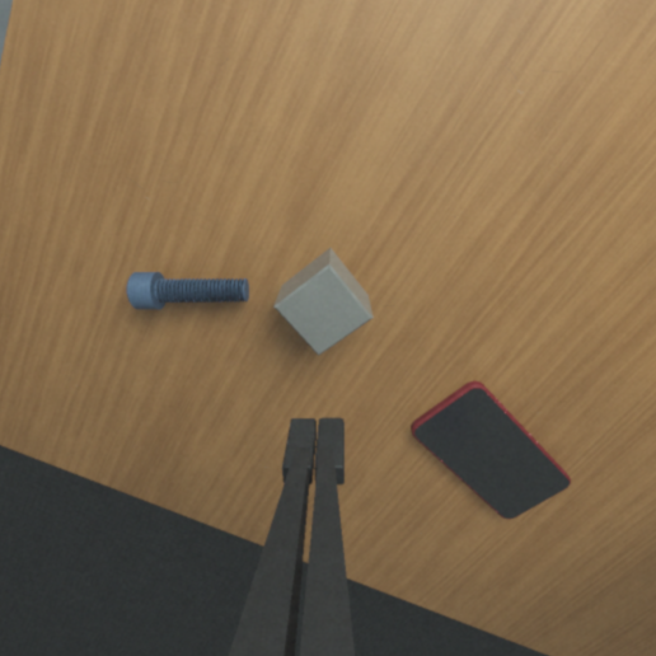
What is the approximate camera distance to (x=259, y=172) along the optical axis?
9.35 inches

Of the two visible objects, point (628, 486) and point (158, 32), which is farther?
point (628, 486)

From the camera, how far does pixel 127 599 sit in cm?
152.8

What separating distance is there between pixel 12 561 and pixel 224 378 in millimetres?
1753

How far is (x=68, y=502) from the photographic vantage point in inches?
51.67

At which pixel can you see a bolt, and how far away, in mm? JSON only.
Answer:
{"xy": [163, 291], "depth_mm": 251}

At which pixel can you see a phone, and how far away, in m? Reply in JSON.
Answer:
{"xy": [490, 450], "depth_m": 0.316}

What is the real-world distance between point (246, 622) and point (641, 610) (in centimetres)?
54.4

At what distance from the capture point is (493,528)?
365 millimetres

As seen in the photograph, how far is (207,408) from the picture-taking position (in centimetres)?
31.3

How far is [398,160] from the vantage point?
233 millimetres

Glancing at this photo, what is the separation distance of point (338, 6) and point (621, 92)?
163 millimetres

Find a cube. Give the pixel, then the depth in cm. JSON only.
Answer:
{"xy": [323, 303], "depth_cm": 22.8}

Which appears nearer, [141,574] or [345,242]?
[345,242]

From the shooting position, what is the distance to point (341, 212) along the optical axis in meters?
0.247

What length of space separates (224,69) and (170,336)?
6.86 inches

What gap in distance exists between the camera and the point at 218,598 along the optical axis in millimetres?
1517

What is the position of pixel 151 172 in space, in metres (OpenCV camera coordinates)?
(-0.107, -0.095, 0.239)

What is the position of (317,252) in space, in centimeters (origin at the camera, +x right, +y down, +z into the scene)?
(-0.7, -5.0, 25.8)

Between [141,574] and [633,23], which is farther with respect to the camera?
[141,574]
